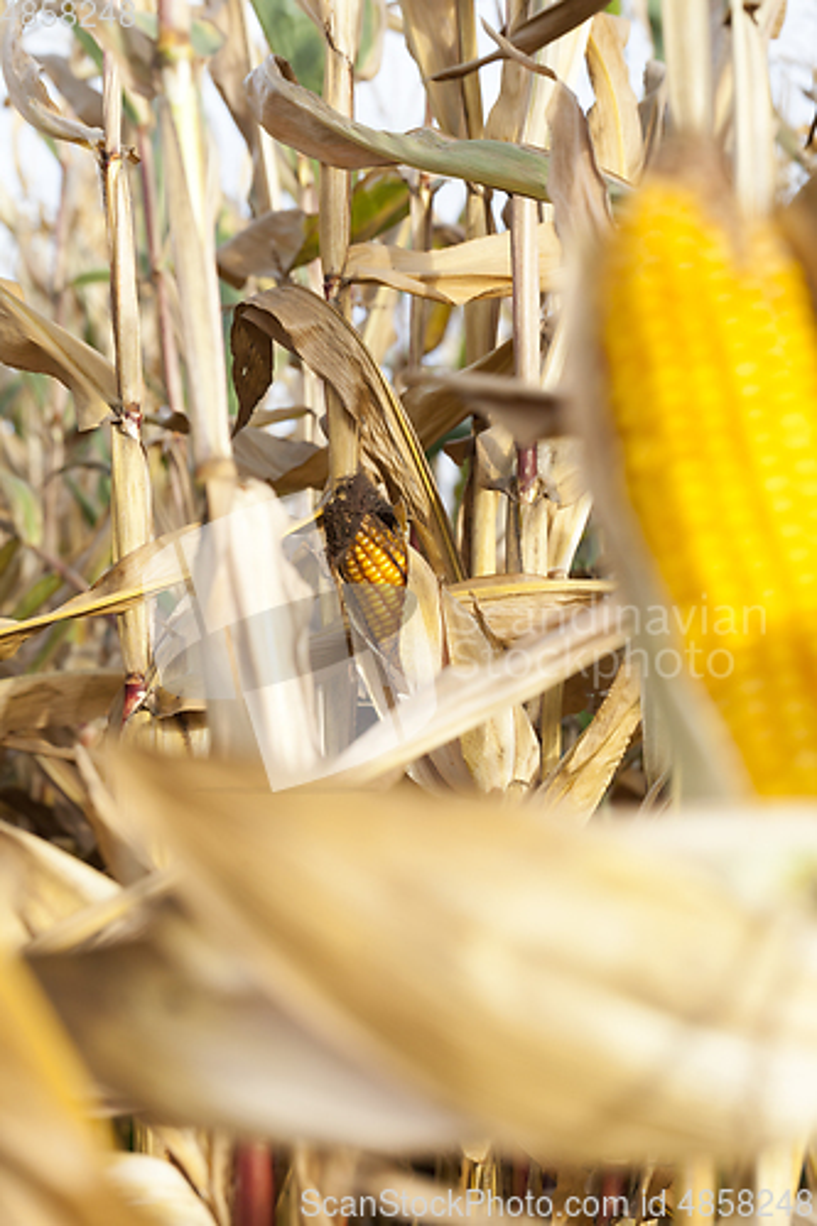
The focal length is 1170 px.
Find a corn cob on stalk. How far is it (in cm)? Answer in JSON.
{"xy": [366, 557], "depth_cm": 73.2}
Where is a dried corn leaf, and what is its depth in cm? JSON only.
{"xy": [224, 1045], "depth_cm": 36.2}
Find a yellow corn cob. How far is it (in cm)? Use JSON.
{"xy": [376, 577], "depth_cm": 73.4}
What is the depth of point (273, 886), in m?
0.34
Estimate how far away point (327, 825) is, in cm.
34.2
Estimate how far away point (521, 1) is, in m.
0.78
